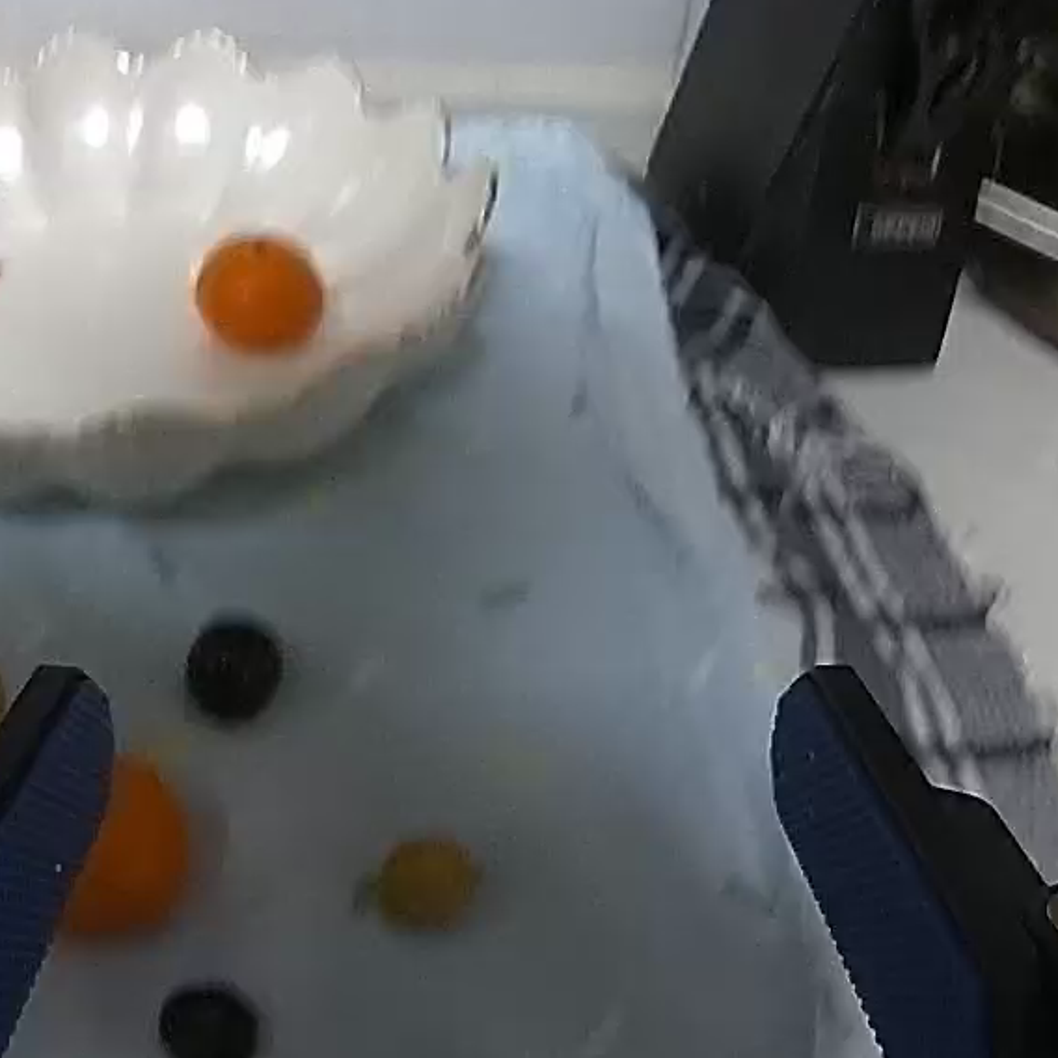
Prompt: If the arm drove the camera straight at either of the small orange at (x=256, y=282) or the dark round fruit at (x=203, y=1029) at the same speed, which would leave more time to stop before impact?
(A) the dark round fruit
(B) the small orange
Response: B

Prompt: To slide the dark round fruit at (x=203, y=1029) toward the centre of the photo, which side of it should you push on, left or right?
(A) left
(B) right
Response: A

